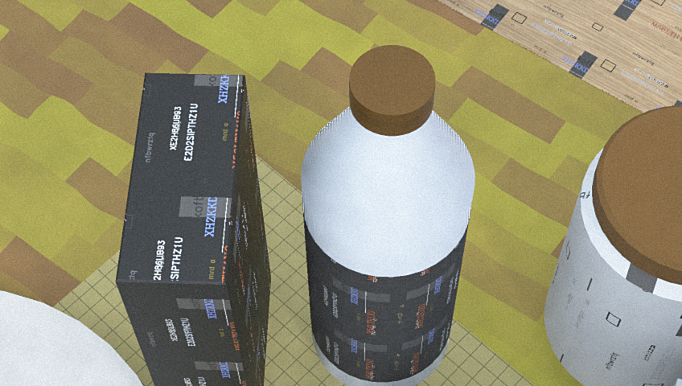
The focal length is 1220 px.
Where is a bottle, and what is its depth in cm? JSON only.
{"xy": [385, 224], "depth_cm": 45.2}
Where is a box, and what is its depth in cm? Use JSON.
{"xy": [196, 235], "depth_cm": 43.0}
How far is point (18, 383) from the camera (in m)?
0.58
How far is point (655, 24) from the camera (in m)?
1.81
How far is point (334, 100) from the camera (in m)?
0.67
